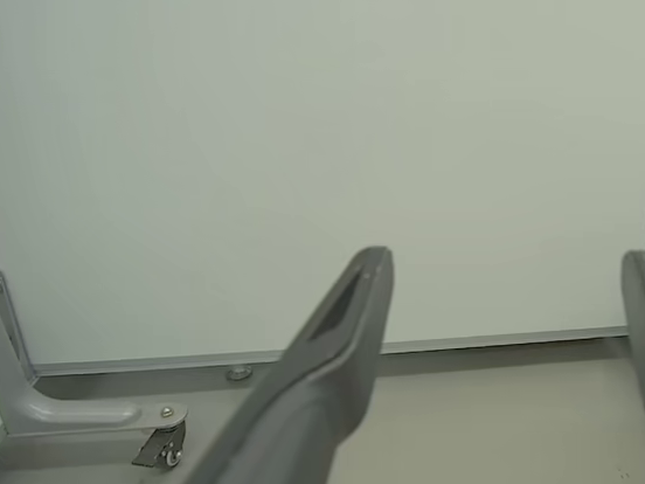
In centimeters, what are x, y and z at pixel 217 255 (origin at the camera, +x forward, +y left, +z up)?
(87.1, 13.9, -1.9)

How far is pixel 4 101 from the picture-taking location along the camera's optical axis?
0.796 m

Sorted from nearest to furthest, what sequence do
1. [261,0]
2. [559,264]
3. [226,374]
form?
[261,0] < [559,264] < [226,374]

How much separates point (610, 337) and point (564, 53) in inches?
19.43

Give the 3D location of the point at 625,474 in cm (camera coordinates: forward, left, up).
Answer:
(70.5, -40.4, -32.2)

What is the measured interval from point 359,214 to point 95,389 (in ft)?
1.618

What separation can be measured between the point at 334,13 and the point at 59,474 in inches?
27.43

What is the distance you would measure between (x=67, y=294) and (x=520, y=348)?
0.710 m

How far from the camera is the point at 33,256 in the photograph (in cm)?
88.1

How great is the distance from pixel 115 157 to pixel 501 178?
511mm

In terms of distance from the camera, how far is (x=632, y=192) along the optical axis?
80.4 cm

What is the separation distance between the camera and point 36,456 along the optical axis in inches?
34.98

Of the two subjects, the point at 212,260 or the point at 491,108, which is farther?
the point at 212,260

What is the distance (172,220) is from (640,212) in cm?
68.9

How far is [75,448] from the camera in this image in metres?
0.851

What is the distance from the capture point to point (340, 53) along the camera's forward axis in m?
0.751

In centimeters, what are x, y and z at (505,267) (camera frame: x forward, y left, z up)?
(86.3, -28.1, -4.0)

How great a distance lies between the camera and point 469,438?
2.671ft

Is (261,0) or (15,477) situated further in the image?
(15,477)

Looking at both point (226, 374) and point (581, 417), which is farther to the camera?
point (226, 374)

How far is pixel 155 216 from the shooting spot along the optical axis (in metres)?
0.851

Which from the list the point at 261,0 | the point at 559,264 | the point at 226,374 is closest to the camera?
the point at 261,0

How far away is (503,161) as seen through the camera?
795mm
